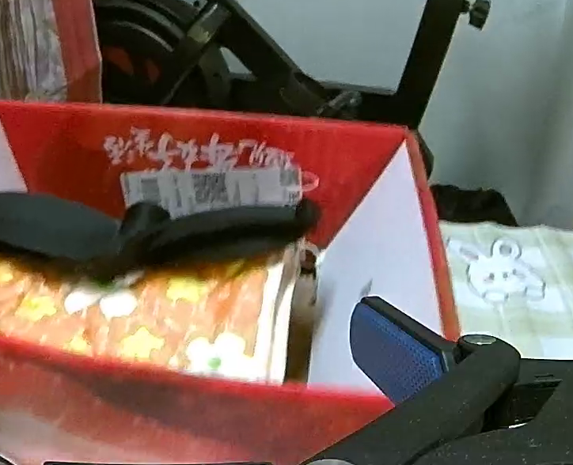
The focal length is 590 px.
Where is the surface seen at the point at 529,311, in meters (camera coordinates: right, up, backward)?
(0.192, -0.065, -0.431)

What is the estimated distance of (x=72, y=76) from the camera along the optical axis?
0.980 metres

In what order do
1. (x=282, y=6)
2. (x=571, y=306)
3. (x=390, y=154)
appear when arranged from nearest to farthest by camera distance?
(x=390, y=154) < (x=571, y=306) < (x=282, y=6)

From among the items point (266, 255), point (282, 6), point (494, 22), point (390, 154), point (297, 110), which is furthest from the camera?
point (282, 6)

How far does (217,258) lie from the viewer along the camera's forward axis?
0.311m

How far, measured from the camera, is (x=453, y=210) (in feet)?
4.284

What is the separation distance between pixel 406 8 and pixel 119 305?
1082 millimetres

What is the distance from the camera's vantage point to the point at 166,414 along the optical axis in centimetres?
21.3

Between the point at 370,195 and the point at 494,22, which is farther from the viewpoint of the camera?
the point at 494,22

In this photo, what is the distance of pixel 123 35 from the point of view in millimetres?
1091

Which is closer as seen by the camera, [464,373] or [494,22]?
[464,373]

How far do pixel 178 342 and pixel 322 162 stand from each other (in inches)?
6.72

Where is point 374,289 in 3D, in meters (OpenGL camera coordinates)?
(0.049, -0.031, -0.324)

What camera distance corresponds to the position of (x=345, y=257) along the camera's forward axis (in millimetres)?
390

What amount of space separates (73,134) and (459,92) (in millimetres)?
1042

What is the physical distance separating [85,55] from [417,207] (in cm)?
85.9

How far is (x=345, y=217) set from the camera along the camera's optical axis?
418 mm

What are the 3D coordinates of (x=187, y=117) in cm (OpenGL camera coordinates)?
(-6.6, 7.7, -38.8)

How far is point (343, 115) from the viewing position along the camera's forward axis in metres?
0.849

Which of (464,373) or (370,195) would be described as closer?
(464,373)

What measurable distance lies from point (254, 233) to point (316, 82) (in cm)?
64.7

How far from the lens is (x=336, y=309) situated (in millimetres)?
360

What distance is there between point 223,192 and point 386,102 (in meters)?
0.683
